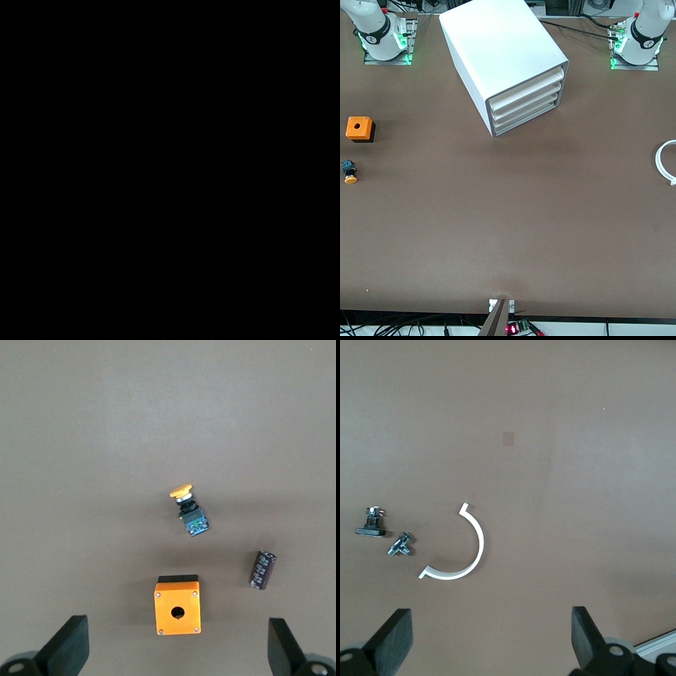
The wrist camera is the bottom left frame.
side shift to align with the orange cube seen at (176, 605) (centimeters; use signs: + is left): 3
